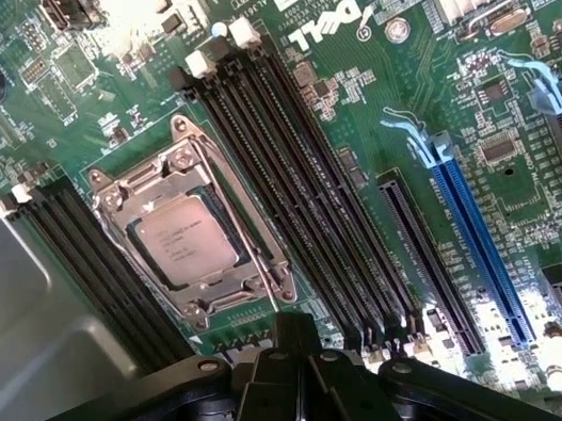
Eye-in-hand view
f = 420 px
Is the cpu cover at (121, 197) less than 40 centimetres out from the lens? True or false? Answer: True.
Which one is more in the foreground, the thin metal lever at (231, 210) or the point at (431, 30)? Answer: The point at (431, 30) is closest.
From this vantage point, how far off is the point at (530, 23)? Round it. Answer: I'd say 14 centimetres.
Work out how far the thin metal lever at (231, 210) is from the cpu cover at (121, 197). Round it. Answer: Somewhere around 6 centimetres.
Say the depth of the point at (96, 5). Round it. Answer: About 16 centimetres.
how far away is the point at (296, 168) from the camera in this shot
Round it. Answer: It's 17 centimetres away.
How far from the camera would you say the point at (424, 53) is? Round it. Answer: Depth: 15 centimetres.
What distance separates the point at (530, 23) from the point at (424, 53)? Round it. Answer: ~3 centimetres
